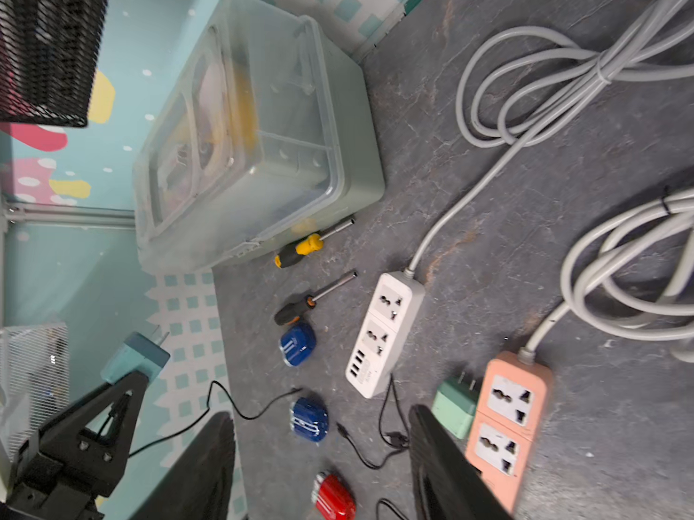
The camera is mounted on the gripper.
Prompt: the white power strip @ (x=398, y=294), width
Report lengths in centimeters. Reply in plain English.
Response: The real-world width of the white power strip @ (x=398, y=294) is close to 5.6 centimetres.

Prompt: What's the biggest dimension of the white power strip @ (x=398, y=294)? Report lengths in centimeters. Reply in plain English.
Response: A ruler laid along the white power strip @ (x=398, y=294) would read about 16.2 centimetres.

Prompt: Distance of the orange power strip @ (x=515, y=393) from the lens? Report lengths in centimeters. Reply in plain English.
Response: The camera is separated from the orange power strip @ (x=515, y=393) by 29.3 centimetres.

